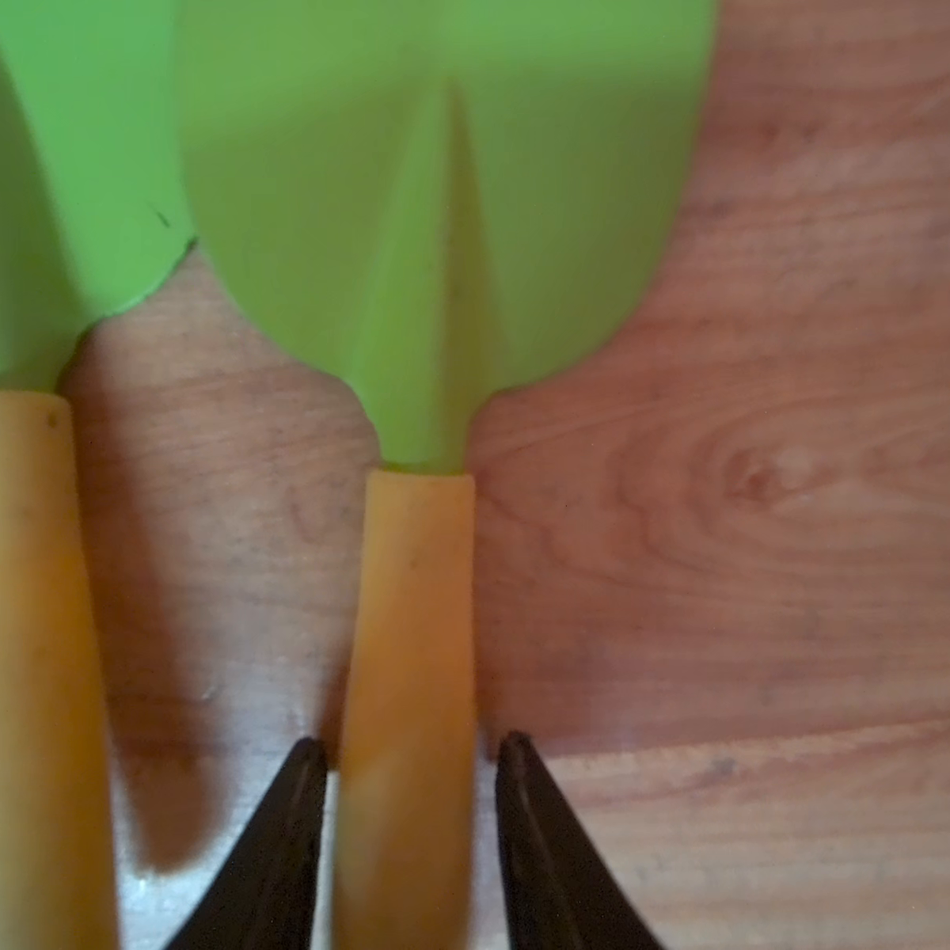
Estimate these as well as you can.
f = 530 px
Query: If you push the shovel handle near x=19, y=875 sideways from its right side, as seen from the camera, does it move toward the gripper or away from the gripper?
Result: away from the gripper
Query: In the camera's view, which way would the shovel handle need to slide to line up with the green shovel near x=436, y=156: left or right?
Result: right
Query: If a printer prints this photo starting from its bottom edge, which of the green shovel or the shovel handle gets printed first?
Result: the shovel handle
